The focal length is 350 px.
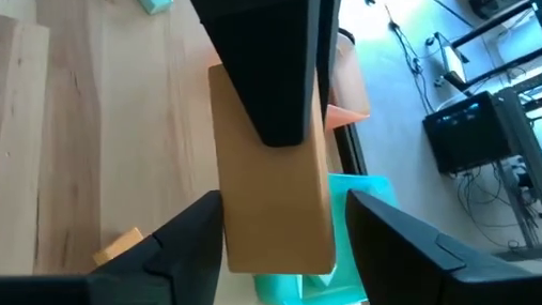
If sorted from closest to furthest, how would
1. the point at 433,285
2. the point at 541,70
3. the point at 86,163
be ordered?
the point at 433,285 → the point at 86,163 → the point at 541,70

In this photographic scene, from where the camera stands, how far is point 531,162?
2.351 meters

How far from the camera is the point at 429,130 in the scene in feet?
9.314

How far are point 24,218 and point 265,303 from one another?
0.722 feet

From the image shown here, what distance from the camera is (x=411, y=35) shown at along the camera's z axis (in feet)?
10.875

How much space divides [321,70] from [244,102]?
3.7 cm

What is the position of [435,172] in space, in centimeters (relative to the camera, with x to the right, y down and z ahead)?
(124.5, 15.3, 268.4)

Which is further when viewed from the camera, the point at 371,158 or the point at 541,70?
the point at 541,70

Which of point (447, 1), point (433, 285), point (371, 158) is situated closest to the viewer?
point (433, 285)

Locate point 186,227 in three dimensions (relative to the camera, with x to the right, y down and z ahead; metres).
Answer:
(-0.019, 0.017, 0.078)

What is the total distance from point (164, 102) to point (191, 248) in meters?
0.294

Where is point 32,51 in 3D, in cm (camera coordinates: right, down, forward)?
(-19.7, -8.3, 27.4)

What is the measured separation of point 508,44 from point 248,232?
5.170 metres

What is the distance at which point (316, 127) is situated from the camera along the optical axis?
0.309 ft

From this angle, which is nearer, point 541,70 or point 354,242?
point 354,242

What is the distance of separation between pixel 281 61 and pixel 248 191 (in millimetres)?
39

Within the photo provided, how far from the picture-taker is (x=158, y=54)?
1.163 feet

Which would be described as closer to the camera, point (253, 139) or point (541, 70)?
point (253, 139)

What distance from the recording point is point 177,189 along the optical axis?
1.044ft

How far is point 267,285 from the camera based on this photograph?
323 mm

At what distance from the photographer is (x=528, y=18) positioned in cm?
407.1

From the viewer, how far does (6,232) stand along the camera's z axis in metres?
0.226

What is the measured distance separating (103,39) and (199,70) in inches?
4.04
